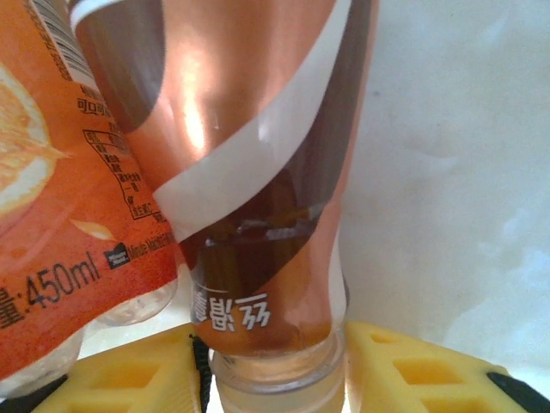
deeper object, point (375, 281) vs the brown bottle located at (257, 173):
point (375, 281)
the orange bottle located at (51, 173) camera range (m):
0.056
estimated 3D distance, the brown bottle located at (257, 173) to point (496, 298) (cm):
8.0
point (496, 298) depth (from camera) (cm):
9.1
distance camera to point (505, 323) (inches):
3.6
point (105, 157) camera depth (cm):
6.4
